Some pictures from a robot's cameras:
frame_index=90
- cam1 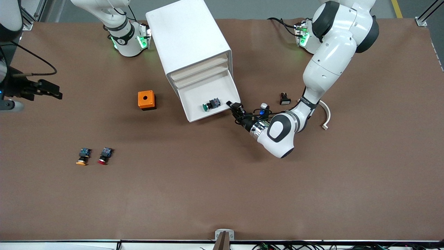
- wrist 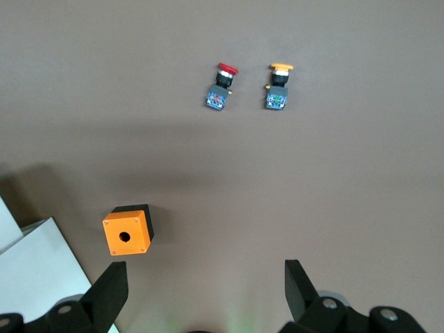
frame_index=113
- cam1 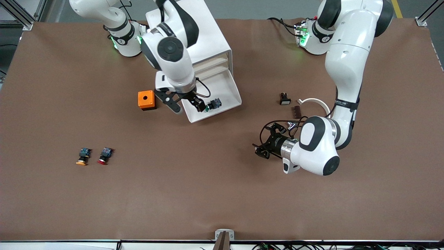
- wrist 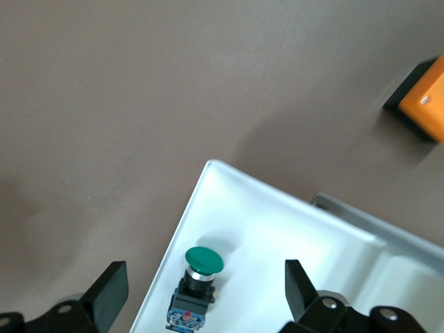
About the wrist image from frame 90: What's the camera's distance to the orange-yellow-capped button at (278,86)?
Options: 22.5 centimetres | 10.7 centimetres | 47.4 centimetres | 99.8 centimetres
47.4 centimetres
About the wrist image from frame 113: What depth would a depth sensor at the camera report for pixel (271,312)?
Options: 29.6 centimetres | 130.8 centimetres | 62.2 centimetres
29.6 centimetres
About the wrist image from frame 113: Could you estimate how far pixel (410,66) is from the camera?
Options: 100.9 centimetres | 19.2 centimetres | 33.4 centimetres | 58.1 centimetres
33.4 centimetres
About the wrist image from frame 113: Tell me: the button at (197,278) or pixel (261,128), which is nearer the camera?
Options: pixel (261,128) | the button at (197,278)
the button at (197,278)
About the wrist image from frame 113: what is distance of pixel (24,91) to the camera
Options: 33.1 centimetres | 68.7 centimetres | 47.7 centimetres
33.1 centimetres
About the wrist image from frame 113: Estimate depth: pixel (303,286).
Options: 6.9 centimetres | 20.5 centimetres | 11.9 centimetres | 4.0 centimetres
11.9 centimetres
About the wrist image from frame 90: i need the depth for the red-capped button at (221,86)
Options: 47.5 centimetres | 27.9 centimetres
47.5 centimetres
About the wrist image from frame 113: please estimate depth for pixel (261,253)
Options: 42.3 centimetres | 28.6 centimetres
28.6 centimetres
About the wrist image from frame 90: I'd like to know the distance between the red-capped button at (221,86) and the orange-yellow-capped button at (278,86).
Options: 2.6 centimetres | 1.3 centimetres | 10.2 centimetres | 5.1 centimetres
10.2 centimetres
